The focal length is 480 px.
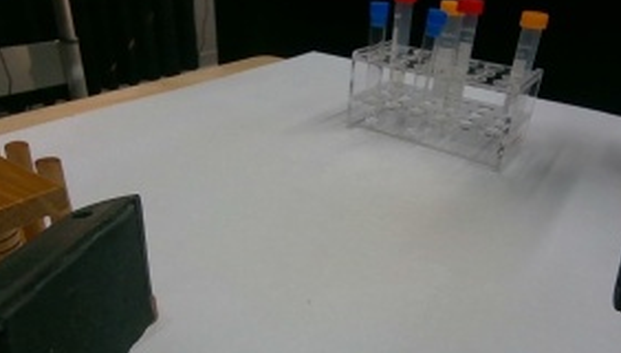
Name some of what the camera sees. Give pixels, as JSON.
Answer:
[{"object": "clear rack", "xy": [443, 98]}]

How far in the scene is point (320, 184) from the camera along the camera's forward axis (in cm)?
36.5

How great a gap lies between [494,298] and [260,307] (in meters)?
0.125

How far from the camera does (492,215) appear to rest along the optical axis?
13.08 inches

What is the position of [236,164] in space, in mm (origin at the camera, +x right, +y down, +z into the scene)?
(-58, -9, 387)

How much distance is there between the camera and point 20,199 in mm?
161

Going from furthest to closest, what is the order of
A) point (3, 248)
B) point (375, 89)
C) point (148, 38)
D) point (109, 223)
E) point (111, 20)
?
point (148, 38) > point (111, 20) > point (375, 89) > point (3, 248) > point (109, 223)

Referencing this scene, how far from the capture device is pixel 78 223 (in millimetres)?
75

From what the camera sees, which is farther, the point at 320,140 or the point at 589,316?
the point at 320,140

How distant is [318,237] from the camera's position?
298mm

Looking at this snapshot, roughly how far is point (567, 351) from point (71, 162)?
1.177 ft

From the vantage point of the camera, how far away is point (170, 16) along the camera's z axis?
98.77 inches

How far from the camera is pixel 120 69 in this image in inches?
94.68

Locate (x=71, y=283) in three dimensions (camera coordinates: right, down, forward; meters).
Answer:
(-0.031, 0.014, 0.064)

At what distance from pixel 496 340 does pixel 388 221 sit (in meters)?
0.112

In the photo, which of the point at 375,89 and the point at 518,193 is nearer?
the point at 518,193

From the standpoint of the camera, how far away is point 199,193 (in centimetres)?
34.2

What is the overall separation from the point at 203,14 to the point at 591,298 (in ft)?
9.184
